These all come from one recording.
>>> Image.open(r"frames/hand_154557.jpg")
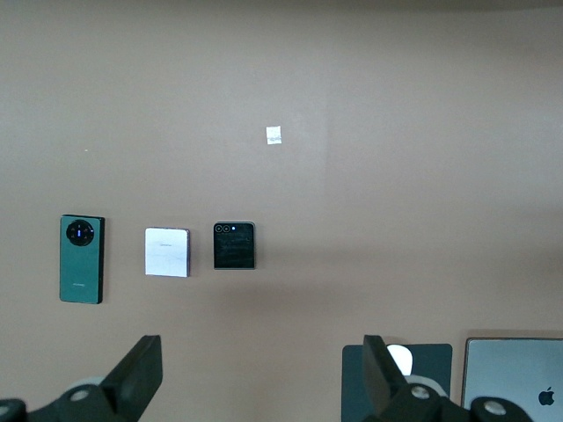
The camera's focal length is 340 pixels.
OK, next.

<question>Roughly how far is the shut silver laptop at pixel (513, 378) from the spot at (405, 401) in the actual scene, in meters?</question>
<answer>~0.710 meters</answer>
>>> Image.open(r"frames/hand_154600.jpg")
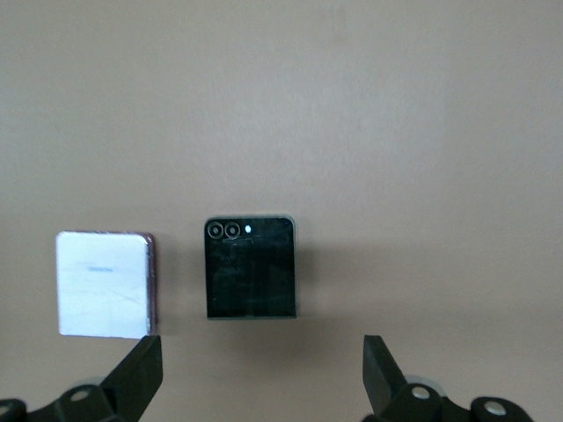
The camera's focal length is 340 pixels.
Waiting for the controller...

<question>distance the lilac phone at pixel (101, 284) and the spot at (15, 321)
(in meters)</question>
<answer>~0.092 meters</answer>
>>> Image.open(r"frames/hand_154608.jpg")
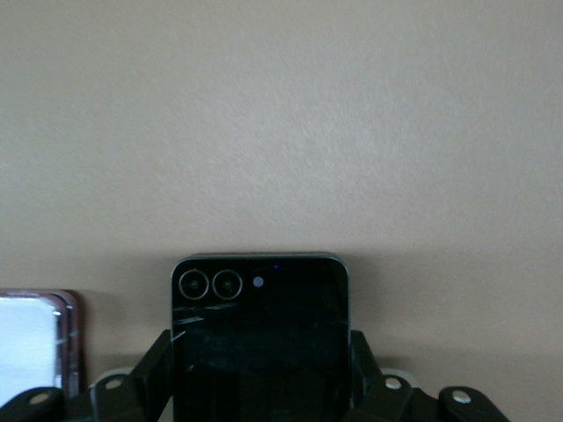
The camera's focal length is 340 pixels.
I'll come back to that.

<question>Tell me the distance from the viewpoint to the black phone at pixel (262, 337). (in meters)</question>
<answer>~0.133 meters</answer>
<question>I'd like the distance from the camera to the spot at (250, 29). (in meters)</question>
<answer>~0.147 meters</answer>
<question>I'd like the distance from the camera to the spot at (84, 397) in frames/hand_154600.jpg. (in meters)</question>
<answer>~0.103 meters</answer>
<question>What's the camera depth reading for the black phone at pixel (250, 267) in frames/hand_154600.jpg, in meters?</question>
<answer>~0.267 meters</answer>
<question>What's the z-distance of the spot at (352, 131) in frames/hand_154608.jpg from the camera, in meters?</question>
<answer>~0.146 meters</answer>
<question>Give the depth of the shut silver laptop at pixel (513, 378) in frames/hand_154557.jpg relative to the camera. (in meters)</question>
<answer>~0.634 meters</answer>
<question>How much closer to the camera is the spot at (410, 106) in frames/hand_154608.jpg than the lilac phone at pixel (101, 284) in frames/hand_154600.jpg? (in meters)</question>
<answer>0.124 meters</answer>
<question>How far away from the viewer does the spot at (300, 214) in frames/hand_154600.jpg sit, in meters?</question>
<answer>~0.276 meters</answer>
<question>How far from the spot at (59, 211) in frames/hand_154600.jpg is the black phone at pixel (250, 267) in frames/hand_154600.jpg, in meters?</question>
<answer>~0.166 meters</answer>
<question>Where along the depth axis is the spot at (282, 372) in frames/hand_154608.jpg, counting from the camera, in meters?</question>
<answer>~0.133 meters</answer>
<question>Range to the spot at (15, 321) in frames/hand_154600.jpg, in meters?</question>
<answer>~0.287 meters</answer>
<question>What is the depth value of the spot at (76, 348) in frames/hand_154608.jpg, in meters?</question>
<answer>~0.144 meters</answer>
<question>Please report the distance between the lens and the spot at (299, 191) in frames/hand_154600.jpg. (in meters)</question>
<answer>~0.274 meters</answer>
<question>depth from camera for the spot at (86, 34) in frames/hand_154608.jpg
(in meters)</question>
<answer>~0.149 meters</answer>
